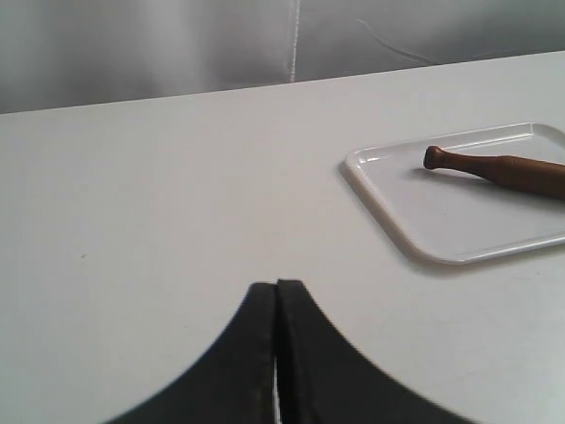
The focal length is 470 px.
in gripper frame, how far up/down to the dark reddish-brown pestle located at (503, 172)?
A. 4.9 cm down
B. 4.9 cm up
A
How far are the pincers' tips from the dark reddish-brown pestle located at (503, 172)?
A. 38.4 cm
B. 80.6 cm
A
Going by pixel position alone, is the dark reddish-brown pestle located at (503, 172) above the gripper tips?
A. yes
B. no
A
